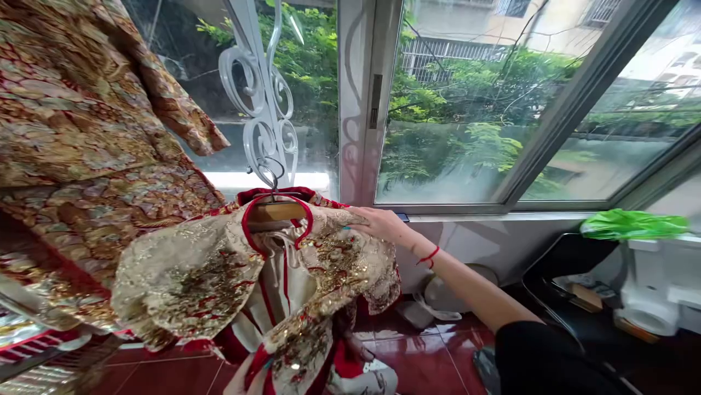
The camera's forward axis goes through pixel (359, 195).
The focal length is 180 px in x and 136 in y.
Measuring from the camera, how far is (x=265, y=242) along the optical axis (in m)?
0.301

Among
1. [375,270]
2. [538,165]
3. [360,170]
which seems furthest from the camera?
[538,165]

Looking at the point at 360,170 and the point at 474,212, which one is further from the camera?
the point at 474,212

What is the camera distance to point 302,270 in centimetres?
33.8

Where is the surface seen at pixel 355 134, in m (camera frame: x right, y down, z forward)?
(-0.015, -0.278, 0.597)

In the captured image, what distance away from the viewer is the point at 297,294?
38.0cm

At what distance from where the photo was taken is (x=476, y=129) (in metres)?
1.903

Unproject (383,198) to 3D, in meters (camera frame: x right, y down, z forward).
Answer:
(0.108, 0.017, 0.805)

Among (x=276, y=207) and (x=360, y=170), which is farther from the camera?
(x=360, y=170)

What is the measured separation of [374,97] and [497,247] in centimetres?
129.1

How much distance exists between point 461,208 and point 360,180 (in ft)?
1.916

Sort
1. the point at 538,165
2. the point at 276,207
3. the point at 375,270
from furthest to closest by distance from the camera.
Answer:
1. the point at 538,165
2. the point at 375,270
3. the point at 276,207

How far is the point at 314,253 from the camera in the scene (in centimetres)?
33.1

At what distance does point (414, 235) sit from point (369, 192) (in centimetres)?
45.5

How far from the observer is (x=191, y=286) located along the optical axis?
0.902 feet

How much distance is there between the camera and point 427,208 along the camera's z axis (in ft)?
2.833

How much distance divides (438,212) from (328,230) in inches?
28.60

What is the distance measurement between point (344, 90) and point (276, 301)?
782 mm

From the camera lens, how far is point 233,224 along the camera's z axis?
0.869 ft

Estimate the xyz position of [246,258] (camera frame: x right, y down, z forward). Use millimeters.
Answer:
(-195, 144, 300)

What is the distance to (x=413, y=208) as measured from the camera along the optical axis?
853 millimetres

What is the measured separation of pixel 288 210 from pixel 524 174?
103.8 cm

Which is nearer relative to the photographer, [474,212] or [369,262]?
[369,262]
